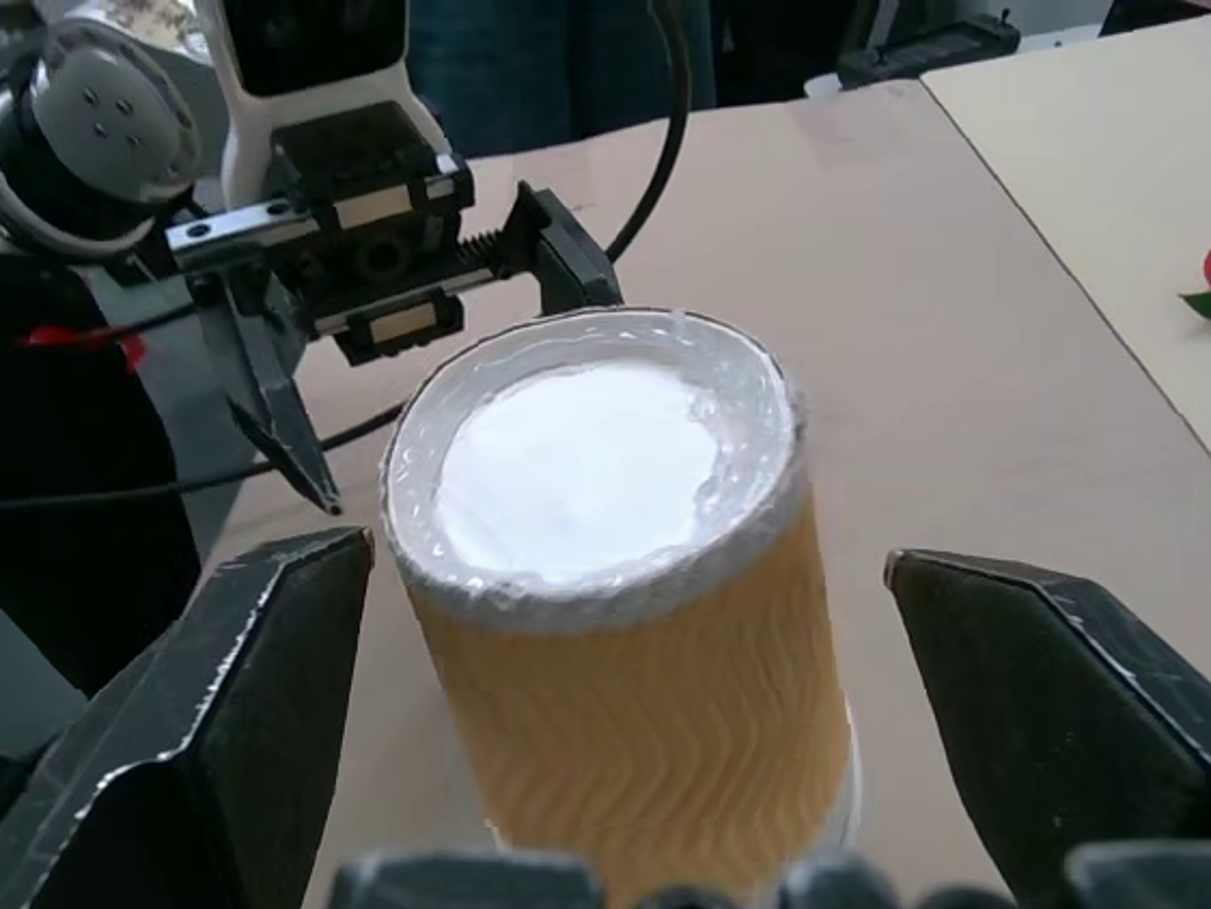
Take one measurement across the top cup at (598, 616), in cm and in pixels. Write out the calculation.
True size ~ 5.8 cm
Opposite edges: (427, 642), (823, 582)
Size in pixels = sqrt((823 - 427)**2 + (642 - 582)**2) = 401 px
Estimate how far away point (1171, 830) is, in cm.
6.0
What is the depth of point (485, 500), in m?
0.116
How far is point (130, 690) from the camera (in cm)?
6.3
